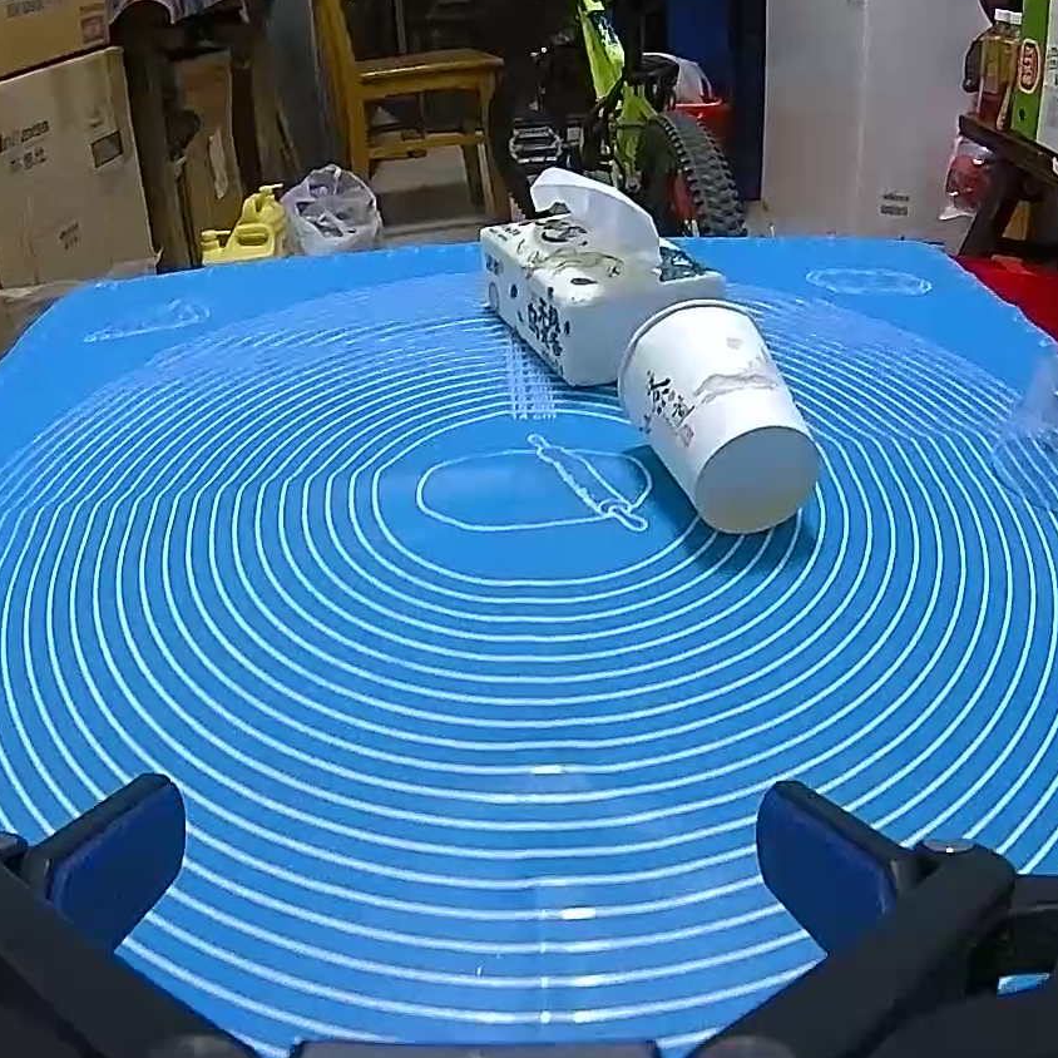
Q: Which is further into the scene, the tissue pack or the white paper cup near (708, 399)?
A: the tissue pack
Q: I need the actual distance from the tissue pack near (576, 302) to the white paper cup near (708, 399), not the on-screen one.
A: 12.2 centimeters
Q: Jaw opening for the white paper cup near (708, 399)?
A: 5.6 centimeters
